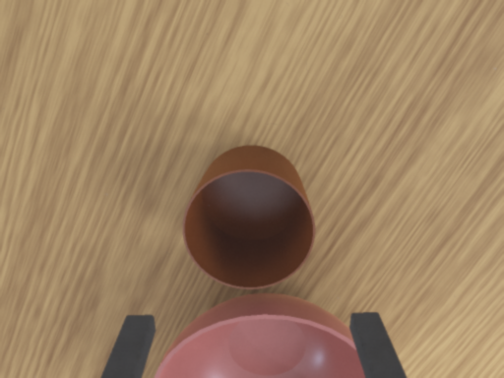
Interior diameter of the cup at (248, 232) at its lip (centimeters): 7.5cm
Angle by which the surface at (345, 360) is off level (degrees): 51 degrees
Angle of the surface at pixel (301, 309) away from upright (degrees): 10 degrees
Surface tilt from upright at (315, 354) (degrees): 75 degrees
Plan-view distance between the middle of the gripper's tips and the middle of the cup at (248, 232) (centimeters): 0.9cm
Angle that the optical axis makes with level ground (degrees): 70 degrees
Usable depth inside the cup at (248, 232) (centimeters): 5.9cm
